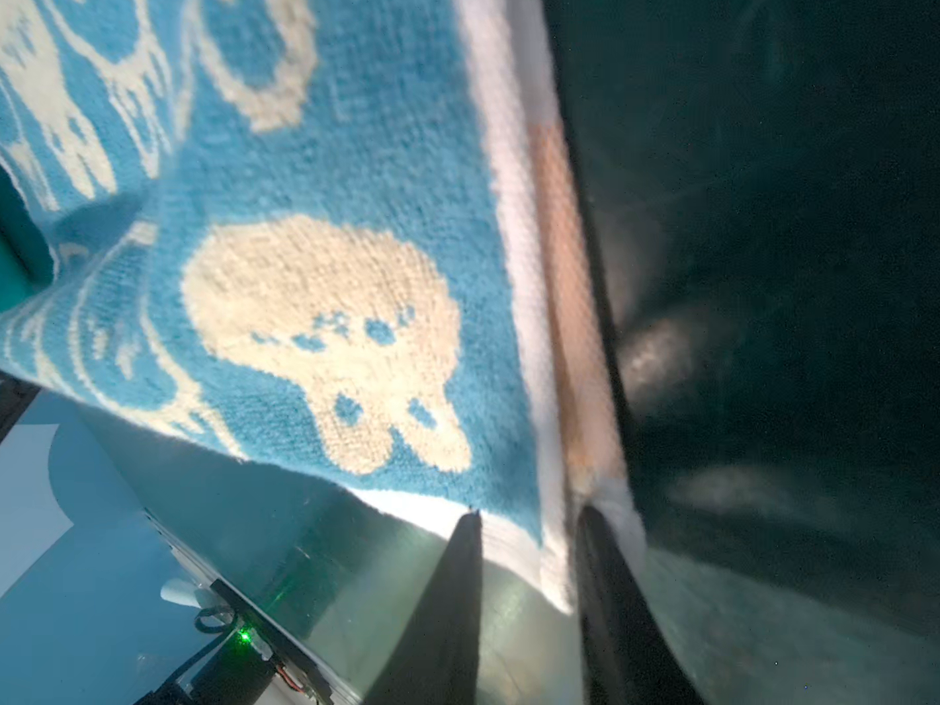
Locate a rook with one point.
I don't see the rook anywhere in the frame.

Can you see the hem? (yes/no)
Yes

